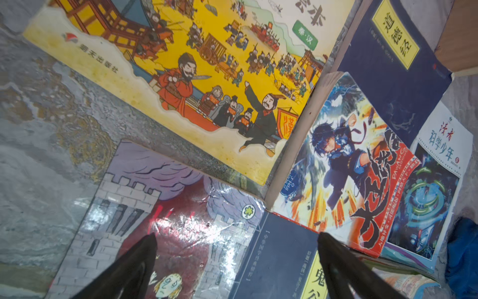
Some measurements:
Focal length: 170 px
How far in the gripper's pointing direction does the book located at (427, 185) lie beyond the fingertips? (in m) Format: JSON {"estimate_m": 0.168}
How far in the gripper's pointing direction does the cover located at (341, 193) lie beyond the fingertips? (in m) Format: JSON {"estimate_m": 0.089}
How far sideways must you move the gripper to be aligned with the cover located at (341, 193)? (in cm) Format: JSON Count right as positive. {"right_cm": 12.2}
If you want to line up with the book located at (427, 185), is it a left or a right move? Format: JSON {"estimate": "right"}
